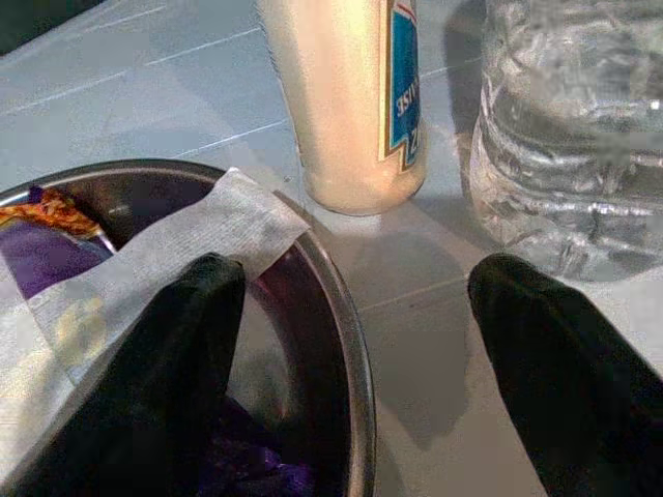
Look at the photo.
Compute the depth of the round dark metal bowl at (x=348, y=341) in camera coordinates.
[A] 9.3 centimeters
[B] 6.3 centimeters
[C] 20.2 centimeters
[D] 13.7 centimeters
[A]
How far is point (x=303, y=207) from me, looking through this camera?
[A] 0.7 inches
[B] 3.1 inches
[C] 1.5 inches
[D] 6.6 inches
[D]
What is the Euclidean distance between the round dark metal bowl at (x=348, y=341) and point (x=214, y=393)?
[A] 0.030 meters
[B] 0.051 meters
[A]
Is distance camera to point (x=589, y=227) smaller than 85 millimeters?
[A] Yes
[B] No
[B]
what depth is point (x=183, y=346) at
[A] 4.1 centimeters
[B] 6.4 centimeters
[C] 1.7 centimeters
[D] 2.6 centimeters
[B]
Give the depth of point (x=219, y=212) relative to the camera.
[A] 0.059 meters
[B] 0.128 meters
[B]
